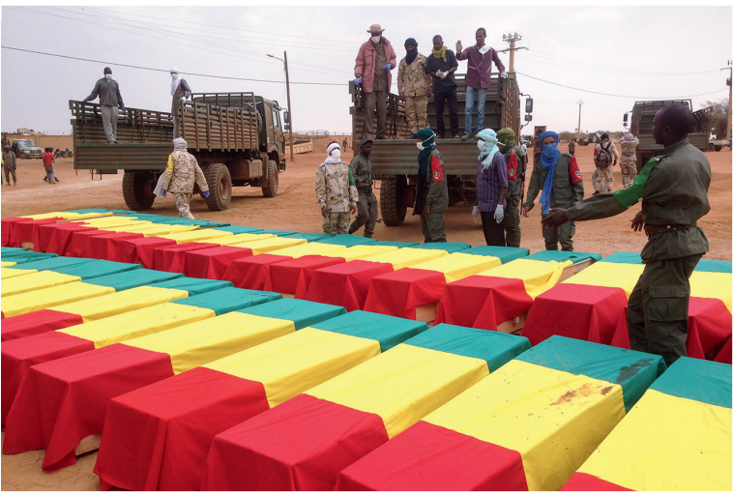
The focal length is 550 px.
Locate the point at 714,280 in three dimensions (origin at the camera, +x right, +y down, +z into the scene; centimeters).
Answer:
(280, 27, 443)

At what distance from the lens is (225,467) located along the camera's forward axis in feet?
7.37

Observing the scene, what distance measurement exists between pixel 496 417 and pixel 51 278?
15.0 feet

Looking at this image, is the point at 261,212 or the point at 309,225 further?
the point at 261,212

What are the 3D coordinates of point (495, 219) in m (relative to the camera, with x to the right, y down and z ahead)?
(1.71, -0.36, 7.25)

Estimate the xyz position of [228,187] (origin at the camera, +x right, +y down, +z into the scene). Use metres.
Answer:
(-3.69, -1.62, 14.69)

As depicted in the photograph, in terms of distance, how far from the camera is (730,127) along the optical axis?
38.0 metres

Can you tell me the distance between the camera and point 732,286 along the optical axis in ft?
14.0

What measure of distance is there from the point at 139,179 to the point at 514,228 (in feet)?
35.0

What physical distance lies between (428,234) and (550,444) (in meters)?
5.83

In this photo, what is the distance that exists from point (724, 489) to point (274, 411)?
175 centimetres

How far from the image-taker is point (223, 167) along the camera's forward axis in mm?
14000

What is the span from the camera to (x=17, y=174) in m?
29.3

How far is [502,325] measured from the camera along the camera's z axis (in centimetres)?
439

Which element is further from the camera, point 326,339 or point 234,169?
point 234,169

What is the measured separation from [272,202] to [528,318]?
45.2ft

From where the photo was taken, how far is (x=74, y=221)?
8.84 metres

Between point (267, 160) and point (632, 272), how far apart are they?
13694 millimetres

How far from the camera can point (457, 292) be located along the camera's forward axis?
4523mm

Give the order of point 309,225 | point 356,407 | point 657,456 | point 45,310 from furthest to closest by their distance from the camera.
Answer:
point 309,225 > point 45,310 > point 356,407 > point 657,456

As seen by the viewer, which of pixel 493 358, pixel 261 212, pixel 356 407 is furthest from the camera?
pixel 261 212

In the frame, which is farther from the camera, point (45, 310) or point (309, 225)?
point (309, 225)

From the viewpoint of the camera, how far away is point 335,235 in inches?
307
